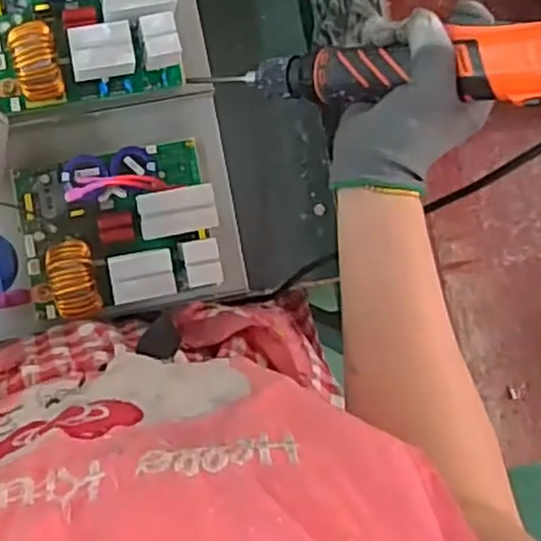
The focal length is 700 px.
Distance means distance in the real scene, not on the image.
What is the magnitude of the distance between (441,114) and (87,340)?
28.1 centimetres

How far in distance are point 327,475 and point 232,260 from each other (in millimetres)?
316

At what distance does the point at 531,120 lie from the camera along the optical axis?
655 mm

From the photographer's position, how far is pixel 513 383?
685 millimetres

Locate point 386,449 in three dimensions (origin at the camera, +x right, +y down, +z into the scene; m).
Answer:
(0.045, 0.070, 0.312)

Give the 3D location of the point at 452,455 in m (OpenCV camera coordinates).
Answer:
(0.096, 0.098, 0.426)

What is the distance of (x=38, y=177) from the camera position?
0.53 meters

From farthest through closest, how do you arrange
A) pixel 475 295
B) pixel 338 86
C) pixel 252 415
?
pixel 475 295
pixel 338 86
pixel 252 415

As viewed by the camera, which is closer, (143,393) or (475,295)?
(143,393)

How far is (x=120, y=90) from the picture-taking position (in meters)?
0.54

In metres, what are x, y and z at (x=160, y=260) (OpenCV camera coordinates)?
(-0.081, -0.008, 0.503)

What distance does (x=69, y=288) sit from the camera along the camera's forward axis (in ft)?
1.66

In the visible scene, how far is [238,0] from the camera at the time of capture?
2.150 ft

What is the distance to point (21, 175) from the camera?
535 mm

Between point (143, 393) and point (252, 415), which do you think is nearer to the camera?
point (252, 415)

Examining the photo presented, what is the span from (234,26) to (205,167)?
6.78 inches

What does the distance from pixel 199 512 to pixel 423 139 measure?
0.27 metres

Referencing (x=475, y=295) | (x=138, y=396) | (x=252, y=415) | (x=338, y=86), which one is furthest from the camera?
(x=475, y=295)

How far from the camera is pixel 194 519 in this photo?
261 mm

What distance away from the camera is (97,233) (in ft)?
1.77

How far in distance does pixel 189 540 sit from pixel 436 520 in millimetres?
92

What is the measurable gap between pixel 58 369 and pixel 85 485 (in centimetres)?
19.7

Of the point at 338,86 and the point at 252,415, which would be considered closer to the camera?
the point at 252,415
